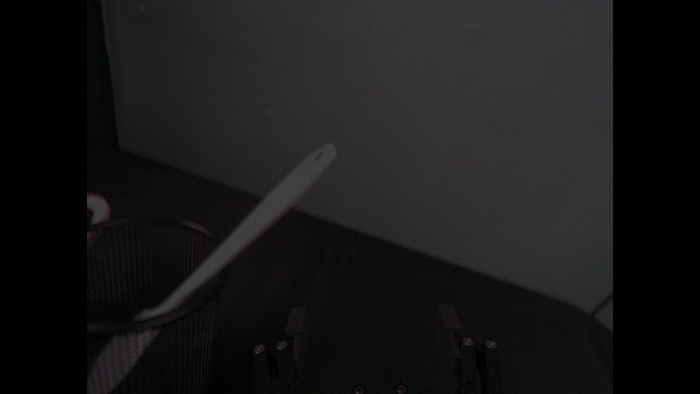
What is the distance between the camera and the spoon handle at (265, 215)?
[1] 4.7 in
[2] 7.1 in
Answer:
[2]
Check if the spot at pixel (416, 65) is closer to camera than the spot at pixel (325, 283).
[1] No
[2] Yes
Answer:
[1]
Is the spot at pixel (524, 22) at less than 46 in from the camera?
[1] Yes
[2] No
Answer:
[1]
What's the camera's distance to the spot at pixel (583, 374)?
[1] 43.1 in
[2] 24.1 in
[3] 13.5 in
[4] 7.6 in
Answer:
[3]
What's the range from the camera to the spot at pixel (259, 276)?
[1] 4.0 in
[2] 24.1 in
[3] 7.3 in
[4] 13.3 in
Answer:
[4]
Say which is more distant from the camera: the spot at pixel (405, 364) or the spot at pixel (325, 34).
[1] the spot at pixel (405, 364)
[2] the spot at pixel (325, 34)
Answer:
[2]
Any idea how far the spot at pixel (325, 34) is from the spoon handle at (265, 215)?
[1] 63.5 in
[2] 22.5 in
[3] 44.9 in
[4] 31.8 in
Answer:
[2]
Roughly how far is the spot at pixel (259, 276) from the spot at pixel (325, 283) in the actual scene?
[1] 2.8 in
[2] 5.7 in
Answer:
[1]
